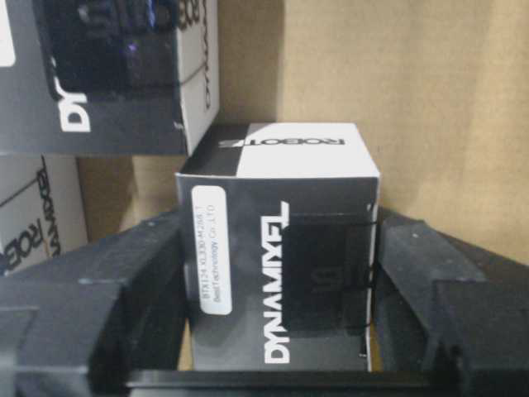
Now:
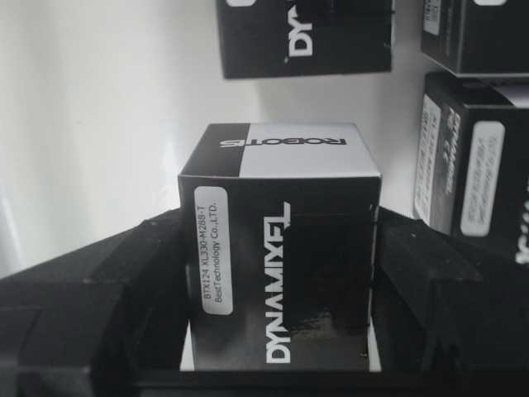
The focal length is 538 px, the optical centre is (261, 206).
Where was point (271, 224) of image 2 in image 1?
moved
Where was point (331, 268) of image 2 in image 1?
moved
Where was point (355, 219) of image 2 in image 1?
moved
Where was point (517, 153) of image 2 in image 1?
out of view
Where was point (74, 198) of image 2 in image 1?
out of view
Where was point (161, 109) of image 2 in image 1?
out of view
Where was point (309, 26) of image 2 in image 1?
out of view
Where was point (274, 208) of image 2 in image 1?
moved
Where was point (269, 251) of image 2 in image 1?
moved
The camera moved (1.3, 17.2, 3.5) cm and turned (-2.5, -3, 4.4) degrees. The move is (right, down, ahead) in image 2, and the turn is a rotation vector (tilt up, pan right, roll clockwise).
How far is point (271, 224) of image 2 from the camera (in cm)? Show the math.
In image 1: it moved, so can't triangulate
Estimated depth ≈ 12.8 cm
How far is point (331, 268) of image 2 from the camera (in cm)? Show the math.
In image 1: it moved, so can't triangulate
Estimated depth ≈ 13.2 cm
